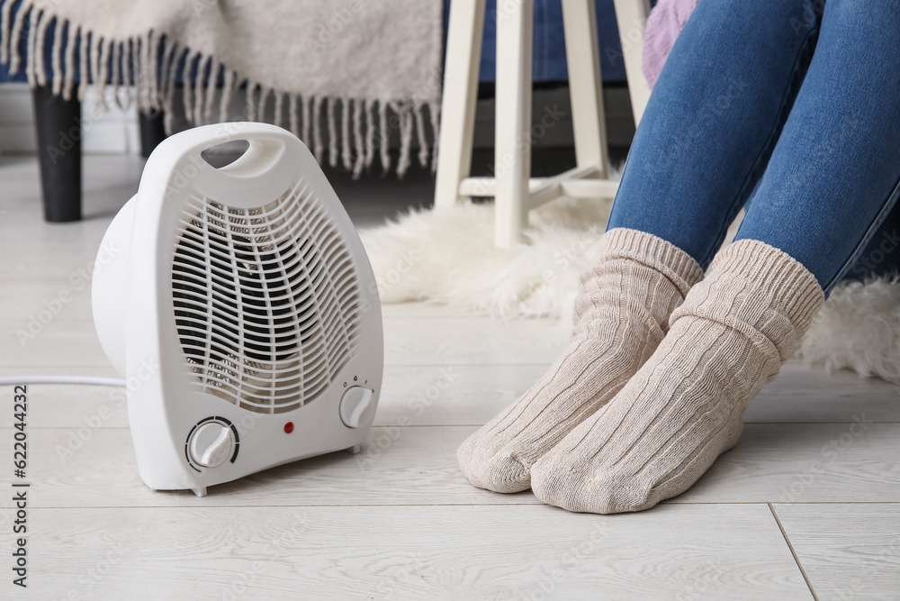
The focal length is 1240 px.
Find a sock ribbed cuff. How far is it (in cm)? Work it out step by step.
Position in the image: (771, 278)
Endpoints: (722, 250), (819, 307)
Apparent span = sqrt((819 - 722)^2 + (307 - 250)^2) = 113 px
Actual span ≈ 8.0 cm
Distance = focal length * actual span / apparent span = 1240 * 8.0 / 113 = 87.8 cm
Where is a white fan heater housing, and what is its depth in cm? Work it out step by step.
Position in the image: (238, 312)
Endpoints: (225, 125), (247, 474)
Apparent span = sqrt((247 - 225)^2 + (474 - 125)^2) = 350 px
Actual span ≈ 24.2 cm
Distance = focal length * actual span / apparent span = 1240 * 24.2 / 350 = 85.7 cm
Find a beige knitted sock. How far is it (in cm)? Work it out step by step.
Position in the image: (686, 388)
Endpoints: (572, 510), (799, 264)
Apparent span = sqrt((799 - 572)^2 + (510 - 264)^2) = 335 px
Actual span ≈ 23.6 cm
Distance = focal length * actual span / apparent span = 1240 * 23.6 / 335 = 87.4 cm
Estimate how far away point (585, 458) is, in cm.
85.4
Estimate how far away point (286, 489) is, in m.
0.895
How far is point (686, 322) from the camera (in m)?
0.895
